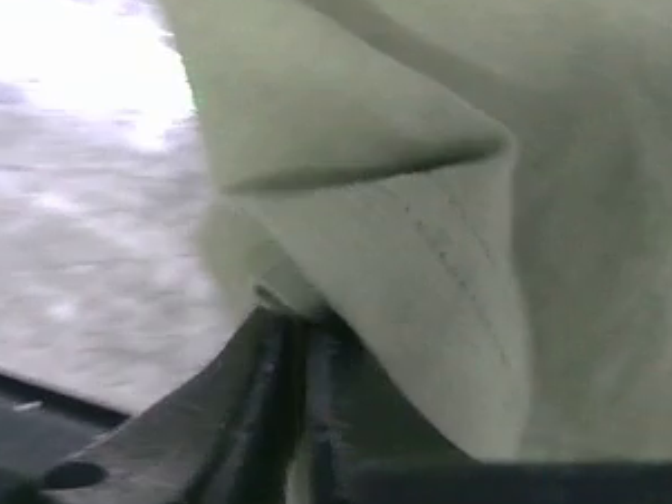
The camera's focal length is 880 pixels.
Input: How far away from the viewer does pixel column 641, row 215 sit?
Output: 5.9 inches
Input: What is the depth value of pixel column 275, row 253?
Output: 6.2 inches
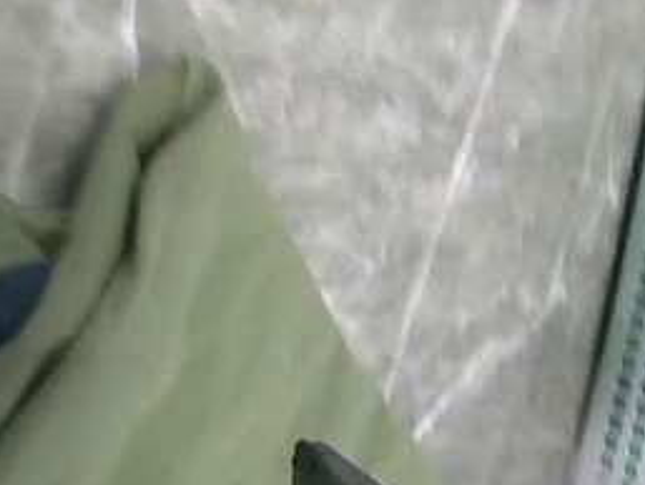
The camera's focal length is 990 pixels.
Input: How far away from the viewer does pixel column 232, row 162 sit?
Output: 10.2 inches
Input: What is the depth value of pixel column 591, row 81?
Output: 19.2 inches
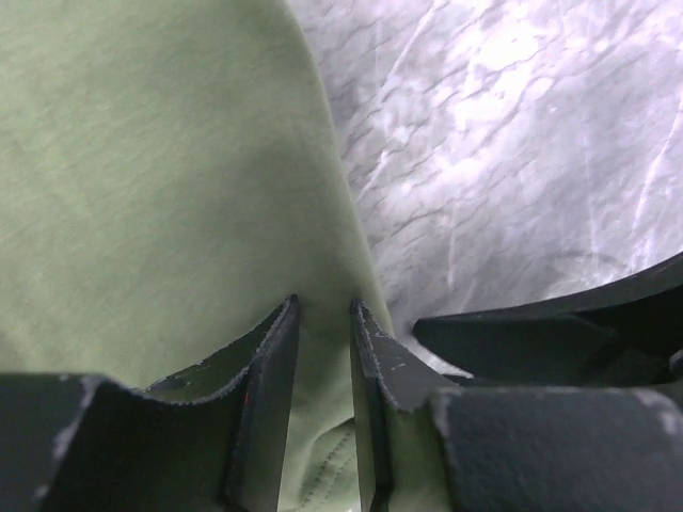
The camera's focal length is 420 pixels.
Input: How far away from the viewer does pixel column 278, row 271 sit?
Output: 5.5 inches
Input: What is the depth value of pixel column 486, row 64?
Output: 6.2 inches
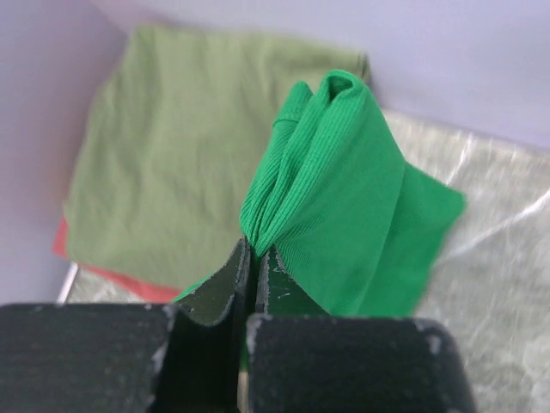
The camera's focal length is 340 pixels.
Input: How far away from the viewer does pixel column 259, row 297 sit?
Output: 3.5 inches
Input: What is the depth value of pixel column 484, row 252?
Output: 10.7 inches
